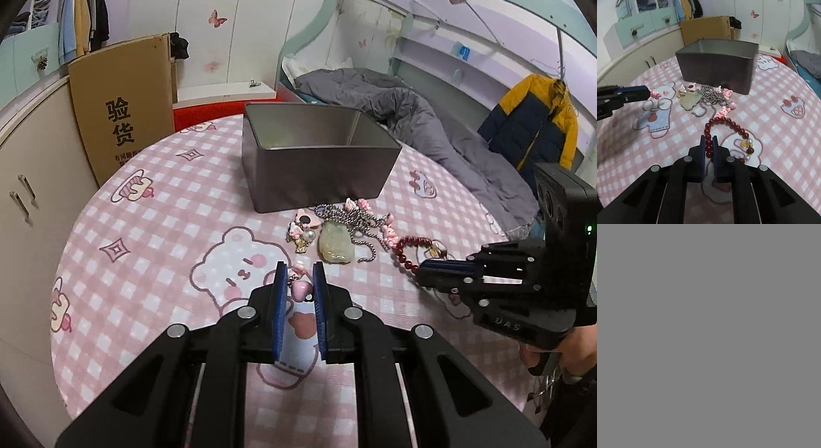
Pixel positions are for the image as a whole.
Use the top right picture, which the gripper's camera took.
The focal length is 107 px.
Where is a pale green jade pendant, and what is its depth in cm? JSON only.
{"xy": [690, 101], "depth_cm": 16.8}
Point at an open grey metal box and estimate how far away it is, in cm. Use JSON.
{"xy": [717, 69], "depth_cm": 16.1}
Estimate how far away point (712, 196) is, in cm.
8.8
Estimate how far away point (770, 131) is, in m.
0.126
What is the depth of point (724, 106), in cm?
16.0
